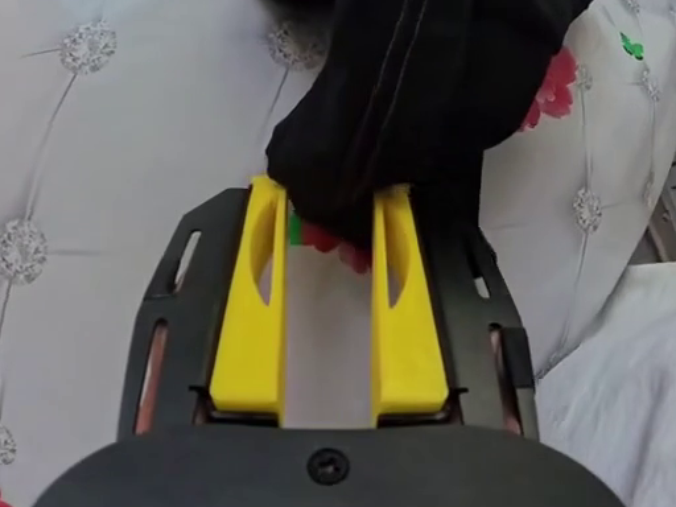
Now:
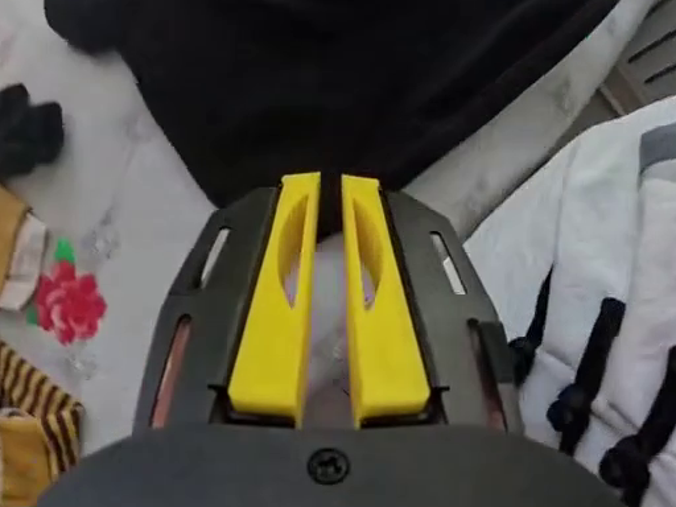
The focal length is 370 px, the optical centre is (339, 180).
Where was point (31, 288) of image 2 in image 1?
out of view
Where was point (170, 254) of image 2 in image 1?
hidden
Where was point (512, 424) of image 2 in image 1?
on the gripper
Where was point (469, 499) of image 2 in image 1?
on the gripper
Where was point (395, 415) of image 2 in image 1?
on the gripper
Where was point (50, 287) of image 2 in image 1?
out of view
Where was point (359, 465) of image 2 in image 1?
on the gripper
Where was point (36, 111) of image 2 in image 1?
out of view
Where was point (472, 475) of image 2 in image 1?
on the gripper
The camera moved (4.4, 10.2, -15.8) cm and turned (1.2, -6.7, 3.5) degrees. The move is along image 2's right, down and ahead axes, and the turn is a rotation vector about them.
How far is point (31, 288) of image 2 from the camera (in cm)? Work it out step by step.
Match in image 1: out of view, so can't triangulate
Depth by eye ≈ 26.9 cm
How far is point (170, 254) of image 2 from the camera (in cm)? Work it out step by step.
Match in image 1: hidden, so can't triangulate
Depth by eye ≈ 30.0 cm
